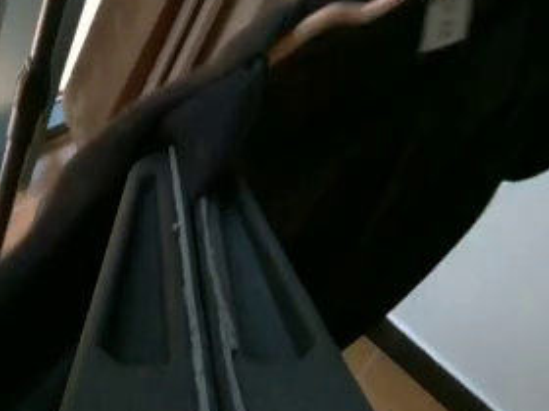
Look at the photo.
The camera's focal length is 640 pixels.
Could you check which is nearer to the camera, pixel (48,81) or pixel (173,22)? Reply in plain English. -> I'd say pixel (48,81).
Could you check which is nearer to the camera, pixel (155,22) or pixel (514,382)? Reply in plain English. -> I'd say pixel (155,22).
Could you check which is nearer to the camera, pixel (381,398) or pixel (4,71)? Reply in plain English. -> I'd say pixel (4,71).
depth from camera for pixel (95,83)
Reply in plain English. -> Pixel (95,83) sits about 1.44 meters away.
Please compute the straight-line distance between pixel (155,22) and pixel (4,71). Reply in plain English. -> Close to 0.37 meters.
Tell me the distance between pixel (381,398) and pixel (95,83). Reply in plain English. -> I'd say 1.00 meters.
